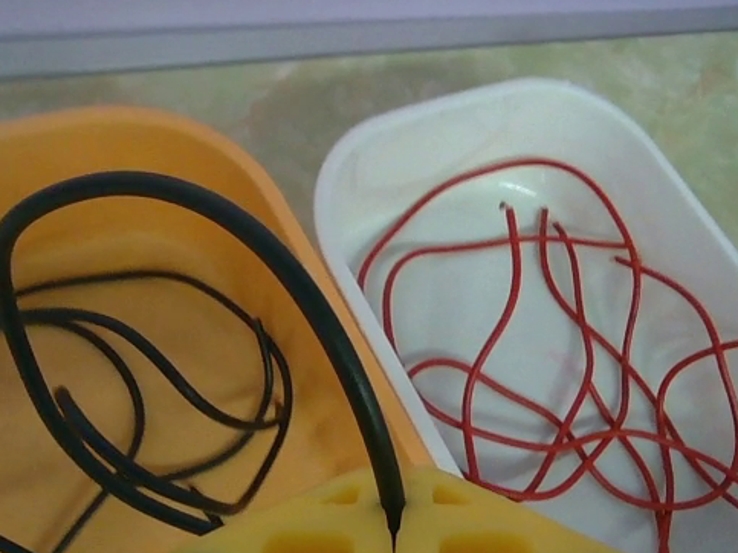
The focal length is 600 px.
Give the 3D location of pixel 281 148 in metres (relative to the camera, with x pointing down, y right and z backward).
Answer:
(-0.059, -0.040, -0.280)

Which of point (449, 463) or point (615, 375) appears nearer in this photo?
point (449, 463)

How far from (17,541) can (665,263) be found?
0.266 metres

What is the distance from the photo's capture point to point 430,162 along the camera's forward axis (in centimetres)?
25.7

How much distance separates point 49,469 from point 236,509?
0.061 m

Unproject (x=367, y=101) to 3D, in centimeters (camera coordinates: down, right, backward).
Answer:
(-9.0, -0.1, -30.7)

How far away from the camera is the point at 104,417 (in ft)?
0.678

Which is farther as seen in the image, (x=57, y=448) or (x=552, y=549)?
(x=57, y=448)

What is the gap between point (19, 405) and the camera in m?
0.201

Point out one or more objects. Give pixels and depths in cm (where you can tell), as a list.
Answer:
- black cable (300,277)
- red cable (572,368)
- white bin (358,170): 22.4 cm

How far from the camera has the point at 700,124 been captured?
14.92 inches

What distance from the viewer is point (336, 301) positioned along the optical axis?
0.592 feet

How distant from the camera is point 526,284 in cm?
28.1

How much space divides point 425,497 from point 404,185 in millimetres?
194

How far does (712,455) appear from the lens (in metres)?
0.262

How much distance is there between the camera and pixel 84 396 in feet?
0.682

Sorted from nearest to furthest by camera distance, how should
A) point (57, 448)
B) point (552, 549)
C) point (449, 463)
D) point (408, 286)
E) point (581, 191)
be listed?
1. point (552, 549)
2. point (449, 463)
3. point (57, 448)
4. point (408, 286)
5. point (581, 191)

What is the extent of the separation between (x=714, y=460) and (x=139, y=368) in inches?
9.11
